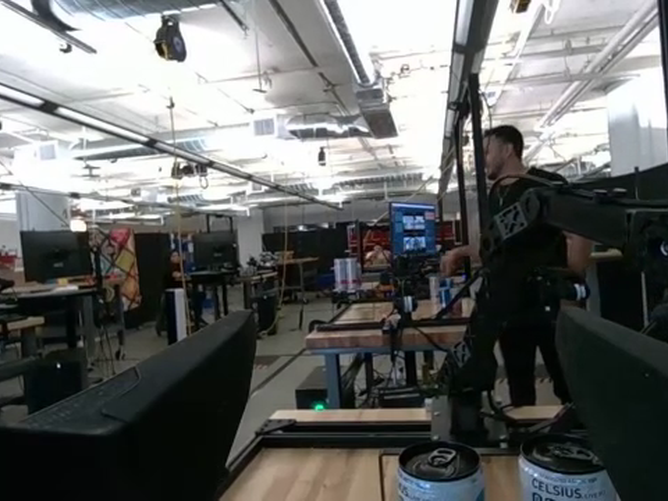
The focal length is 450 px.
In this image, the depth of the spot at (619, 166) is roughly 4.09 m.
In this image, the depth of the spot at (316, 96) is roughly 4.73 m.
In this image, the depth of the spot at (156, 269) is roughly 4.80 m.
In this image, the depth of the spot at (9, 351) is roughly 3.57 m.
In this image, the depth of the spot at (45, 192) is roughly 5.30 m.
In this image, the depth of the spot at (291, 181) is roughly 5.38 m.
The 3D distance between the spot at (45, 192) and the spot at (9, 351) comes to 2.38 m.
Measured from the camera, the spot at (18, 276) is 3.63 m away.
